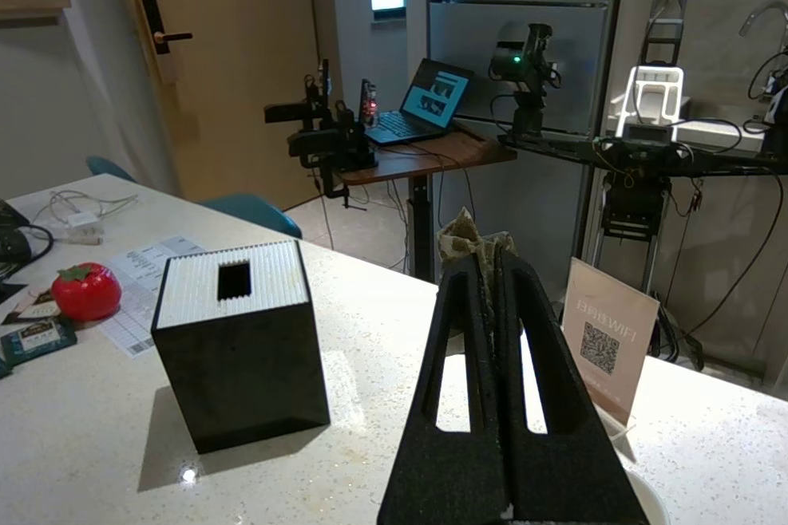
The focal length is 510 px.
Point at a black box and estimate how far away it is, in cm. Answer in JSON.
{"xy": [233, 329], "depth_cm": 45.0}
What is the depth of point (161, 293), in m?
0.481
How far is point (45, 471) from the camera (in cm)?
48.5
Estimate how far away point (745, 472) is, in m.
0.476
